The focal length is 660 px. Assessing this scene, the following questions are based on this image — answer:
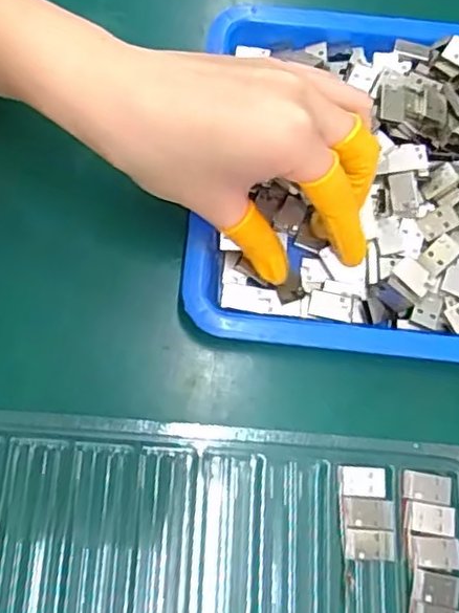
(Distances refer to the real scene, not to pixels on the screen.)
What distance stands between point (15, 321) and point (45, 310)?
1.5cm

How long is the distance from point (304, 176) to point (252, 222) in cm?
3.7

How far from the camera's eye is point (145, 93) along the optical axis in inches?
9.38

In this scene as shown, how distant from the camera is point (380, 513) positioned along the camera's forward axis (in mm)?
300

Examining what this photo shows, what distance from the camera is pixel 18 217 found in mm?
330

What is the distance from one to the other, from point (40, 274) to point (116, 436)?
91 millimetres

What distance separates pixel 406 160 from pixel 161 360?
150mm

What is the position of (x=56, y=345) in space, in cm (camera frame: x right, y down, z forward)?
(-8.5, 1.8, 31.9)

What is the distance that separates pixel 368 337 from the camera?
0.972 feet

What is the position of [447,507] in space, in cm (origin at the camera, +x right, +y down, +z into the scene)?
(9.2, 8.4, 30.2)

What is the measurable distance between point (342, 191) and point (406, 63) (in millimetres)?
99

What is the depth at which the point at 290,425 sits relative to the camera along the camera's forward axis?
0.312m

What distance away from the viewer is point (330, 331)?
295 mm

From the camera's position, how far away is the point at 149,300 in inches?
12.76

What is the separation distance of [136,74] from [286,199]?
0.107m

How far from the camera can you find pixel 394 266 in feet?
1.018

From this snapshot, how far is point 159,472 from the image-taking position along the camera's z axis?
0.299 m

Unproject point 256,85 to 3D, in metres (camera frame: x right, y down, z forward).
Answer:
(0.010, -0.086, 0.246)
